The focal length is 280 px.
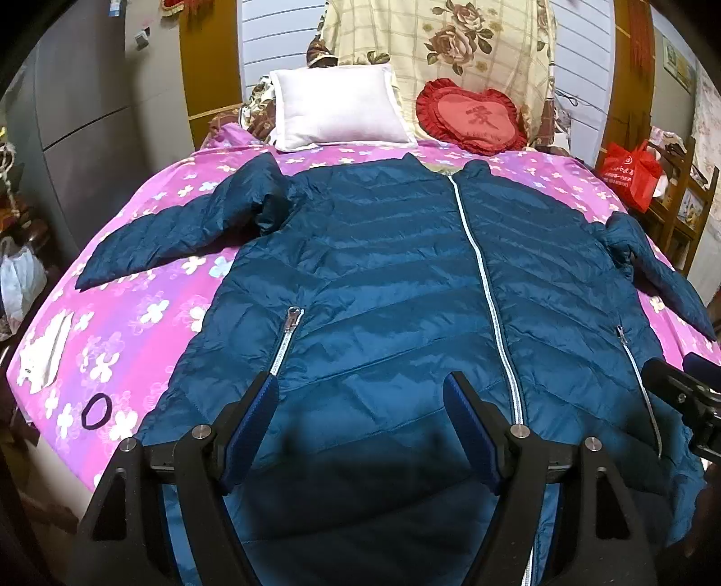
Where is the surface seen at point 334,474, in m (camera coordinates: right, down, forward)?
(-0.016, 0.100, 0.138)

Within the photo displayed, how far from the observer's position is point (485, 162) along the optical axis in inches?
19.02

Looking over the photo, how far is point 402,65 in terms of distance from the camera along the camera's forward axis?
0.74 metres

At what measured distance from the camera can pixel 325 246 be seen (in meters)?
0.30

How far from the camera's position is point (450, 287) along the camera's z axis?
255 mm

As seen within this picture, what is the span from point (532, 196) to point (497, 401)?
1.422 ft

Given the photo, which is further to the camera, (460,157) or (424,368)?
(460,157)

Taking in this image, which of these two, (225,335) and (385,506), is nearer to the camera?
(385,506)

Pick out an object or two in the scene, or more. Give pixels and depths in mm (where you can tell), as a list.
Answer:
- white pillow (338, 108): 674 mm
- red heart cushion (473, 117): 813 mm
- dark teal quilted jacket (383, 271): 267 mm
- red bag (631, 171)
- black hair tie (96, 410)
- bed (135, 316): 256 mm

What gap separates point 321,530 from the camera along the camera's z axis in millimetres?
114

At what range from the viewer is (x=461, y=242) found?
318 millimetres

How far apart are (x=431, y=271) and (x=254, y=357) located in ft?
0.59

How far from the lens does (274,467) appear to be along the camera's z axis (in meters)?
0.14

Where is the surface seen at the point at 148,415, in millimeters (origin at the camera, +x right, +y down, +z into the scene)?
(-154, 82, 144)

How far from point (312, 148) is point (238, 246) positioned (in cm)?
49.1

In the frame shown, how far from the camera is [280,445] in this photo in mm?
151

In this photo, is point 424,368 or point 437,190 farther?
point 437,190

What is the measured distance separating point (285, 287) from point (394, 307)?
10.4 cm
